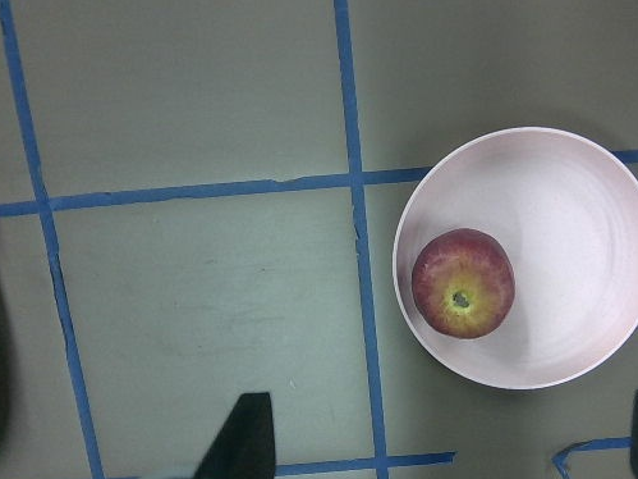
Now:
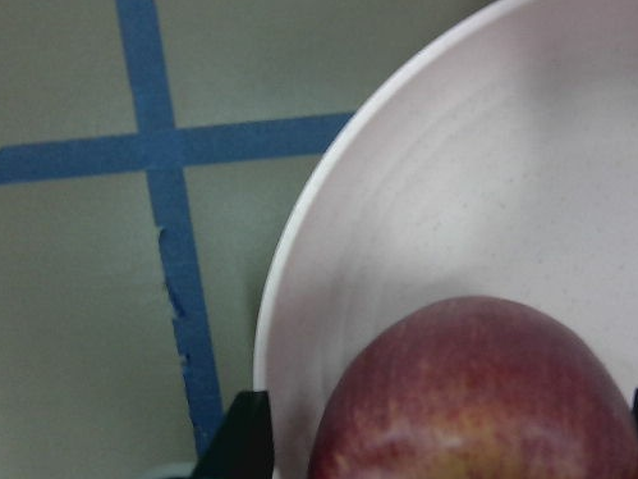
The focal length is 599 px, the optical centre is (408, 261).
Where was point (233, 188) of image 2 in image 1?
[381, 193]
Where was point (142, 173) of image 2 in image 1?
[349, 187]
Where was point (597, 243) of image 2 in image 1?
[508, 214]
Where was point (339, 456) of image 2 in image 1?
[425, 264]
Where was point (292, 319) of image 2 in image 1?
[405, 235]
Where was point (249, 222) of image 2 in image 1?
[386, 204]
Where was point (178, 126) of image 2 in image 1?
[363, 171]
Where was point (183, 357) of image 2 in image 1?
[358, 254]
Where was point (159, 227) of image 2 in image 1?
[353, 206]
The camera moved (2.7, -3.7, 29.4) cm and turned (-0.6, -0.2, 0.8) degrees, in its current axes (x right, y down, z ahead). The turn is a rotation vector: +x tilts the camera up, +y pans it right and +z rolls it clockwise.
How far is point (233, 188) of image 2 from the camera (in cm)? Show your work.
In image 1: (381, 193)
Lens distortion: small
Corrected for the turn = (381, 193) rotated by (0.6, 0.2, -0.8) degrees = (382, 187)
Disparity in x = 382 - 233 = 149 px
Pixels from centre = 382 - 408 = -26 px
Depth = (focal length * move right - pixels from centre * move ahead) / disparity = (599 * 2.7 - (-26) * 29.4) / 149 = (1617.3 - (-764.4)) / 149 = 2381.7 / 149 = 16.0 cm
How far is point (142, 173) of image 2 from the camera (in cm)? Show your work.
In image 1: (349, 187)
Lens distortion: small
Corrected for the turn = (349, 187) rotated by (0.6, 0.2, -0.8) degrees = (350, 181)
Disparity in x = 350 - 142 = 208 px
Pixels from centre = 350 - 408 = -58 px
Depth = (focal length * move right - pixels from centre * move ahead) / disparity = (599 * 2.7 - (-58) * 29.4) / 208 = (1617.3 - (-1705.2)) / 208 = 3322.5 / 208 = 16.0 cm
